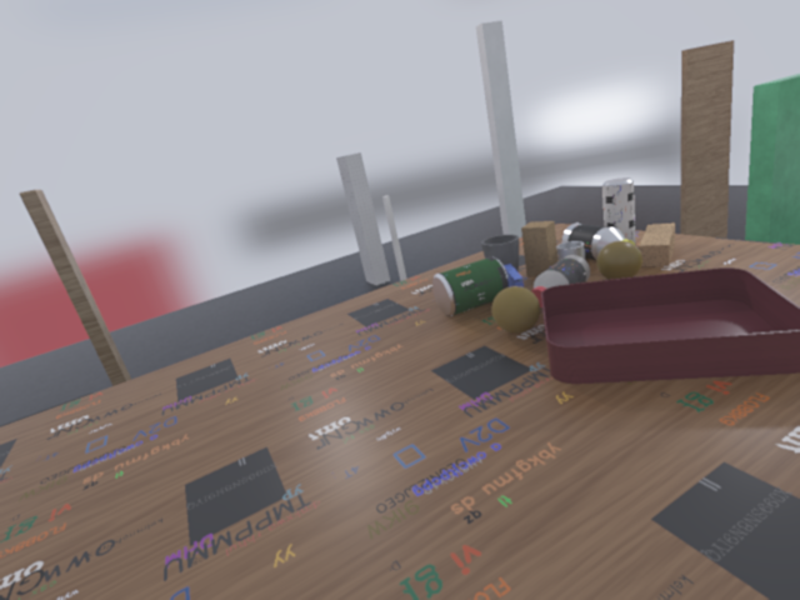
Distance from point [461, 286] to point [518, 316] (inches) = 5
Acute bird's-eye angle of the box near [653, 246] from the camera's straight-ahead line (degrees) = 37
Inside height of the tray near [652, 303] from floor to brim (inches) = 2
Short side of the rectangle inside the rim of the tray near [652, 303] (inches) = 7
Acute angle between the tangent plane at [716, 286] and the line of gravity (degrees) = 0
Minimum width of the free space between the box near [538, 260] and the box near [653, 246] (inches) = 5
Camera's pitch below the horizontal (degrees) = 20
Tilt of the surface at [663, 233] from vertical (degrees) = 90
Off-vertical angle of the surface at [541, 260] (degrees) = 1
